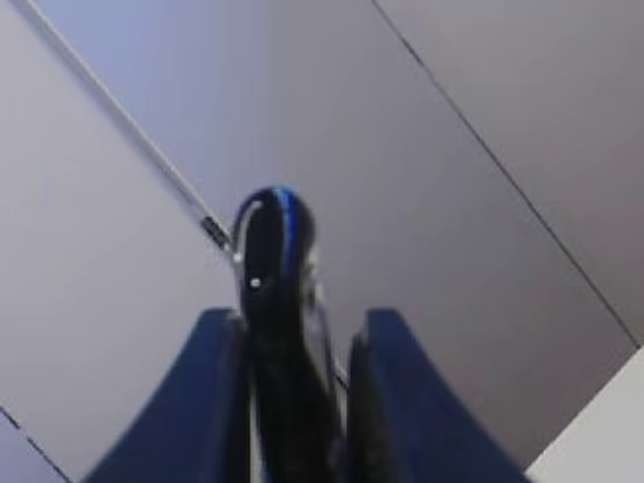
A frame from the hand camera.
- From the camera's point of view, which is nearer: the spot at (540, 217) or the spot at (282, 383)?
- Pretty sure it's the spot at (282, 383).
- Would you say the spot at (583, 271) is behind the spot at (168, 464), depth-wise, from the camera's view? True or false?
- true
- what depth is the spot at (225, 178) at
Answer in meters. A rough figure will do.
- The camera is 1.4 meters from the spot at (225, 178).
